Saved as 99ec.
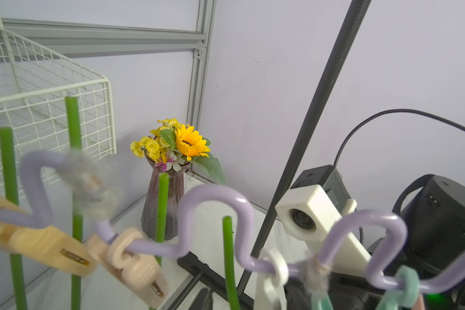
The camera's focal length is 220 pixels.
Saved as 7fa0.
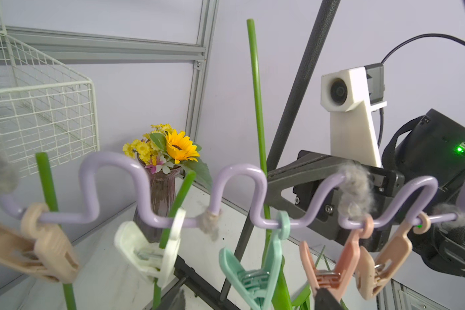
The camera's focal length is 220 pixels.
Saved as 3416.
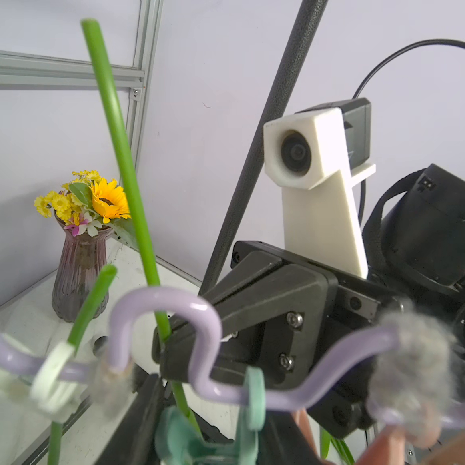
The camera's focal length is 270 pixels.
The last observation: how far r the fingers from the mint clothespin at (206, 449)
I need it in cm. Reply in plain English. approx 1.7 cm
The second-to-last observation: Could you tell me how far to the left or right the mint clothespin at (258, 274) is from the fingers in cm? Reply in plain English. 0.3 cm to the right, more or less.
